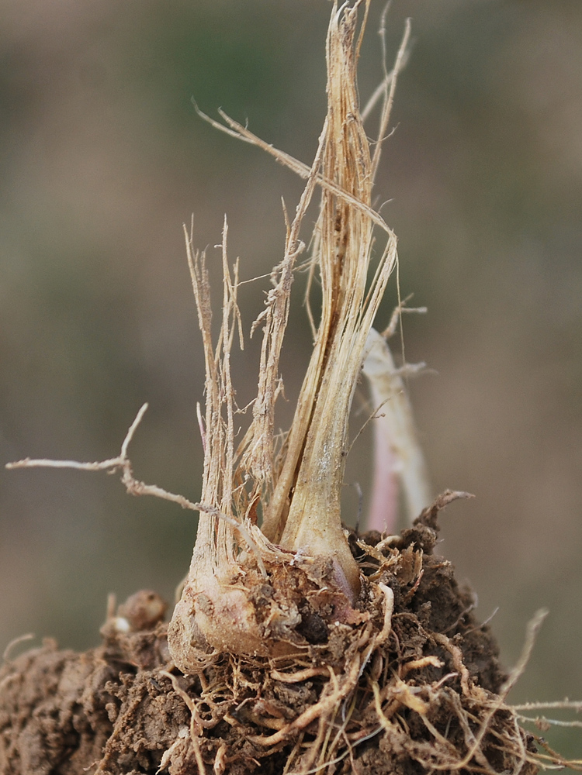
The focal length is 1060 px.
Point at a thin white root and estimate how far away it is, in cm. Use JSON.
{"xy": [143, 487], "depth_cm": 15.0}
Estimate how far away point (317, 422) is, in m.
0.169
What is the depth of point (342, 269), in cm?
17.1
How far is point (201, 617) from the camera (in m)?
0.159
